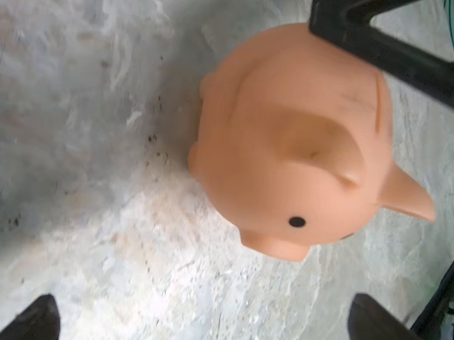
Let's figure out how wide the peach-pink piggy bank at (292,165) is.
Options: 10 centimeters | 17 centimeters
10 centimeters
